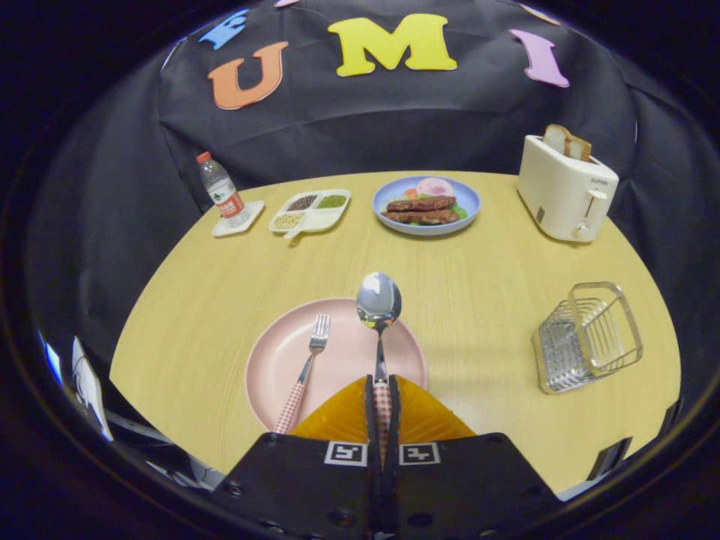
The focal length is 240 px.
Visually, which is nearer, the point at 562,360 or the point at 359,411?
the point at 359,411

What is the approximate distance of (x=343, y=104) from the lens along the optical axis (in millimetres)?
558

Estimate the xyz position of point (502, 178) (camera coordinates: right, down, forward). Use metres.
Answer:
(0.364, -0.282, 0.514)

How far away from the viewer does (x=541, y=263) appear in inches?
12.06

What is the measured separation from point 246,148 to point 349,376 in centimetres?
88.0

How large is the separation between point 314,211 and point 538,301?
45.2cm

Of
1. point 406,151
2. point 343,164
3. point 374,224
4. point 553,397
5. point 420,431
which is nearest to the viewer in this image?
point 420,431

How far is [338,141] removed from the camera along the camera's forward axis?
0.663 metres

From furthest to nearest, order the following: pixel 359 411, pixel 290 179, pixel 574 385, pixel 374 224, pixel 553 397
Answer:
pixel 290 179 → pixel 374 224 → pixel 553 397 → pixel 574 385 → pixel 359 411

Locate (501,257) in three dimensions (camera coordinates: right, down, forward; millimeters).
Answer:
(221, -24, 334)

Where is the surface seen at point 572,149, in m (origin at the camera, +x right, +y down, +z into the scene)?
(0.370, -0.260, 0.246)

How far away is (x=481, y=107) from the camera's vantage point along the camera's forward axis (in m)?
0.476

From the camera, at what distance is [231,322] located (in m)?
0.347

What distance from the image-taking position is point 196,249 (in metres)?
0.537

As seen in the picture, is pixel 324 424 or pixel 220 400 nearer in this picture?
pixel 324 424

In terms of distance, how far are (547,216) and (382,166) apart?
1.790 feet

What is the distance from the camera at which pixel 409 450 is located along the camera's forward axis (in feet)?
0.189

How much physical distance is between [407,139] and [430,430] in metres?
0.772

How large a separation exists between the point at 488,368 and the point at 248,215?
62.2cm

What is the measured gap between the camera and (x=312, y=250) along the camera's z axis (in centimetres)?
43.0

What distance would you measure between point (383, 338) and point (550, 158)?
1.352ft

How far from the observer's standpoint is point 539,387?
7.29 inches
